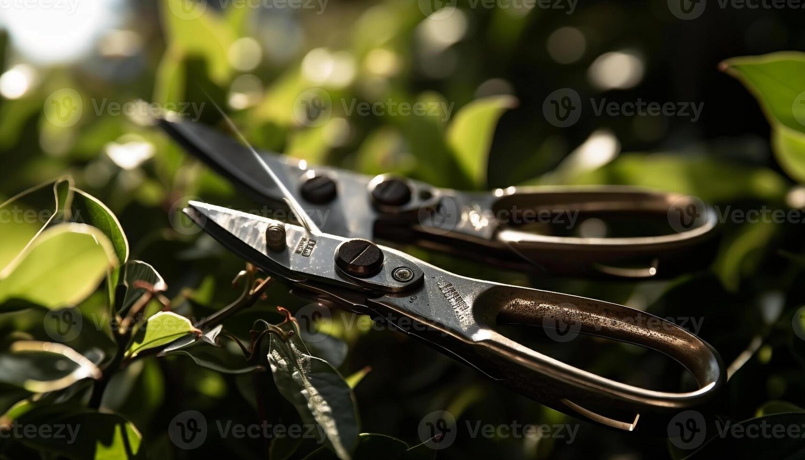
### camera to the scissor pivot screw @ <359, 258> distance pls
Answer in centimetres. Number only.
31

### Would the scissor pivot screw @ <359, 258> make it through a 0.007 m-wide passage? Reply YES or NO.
NO

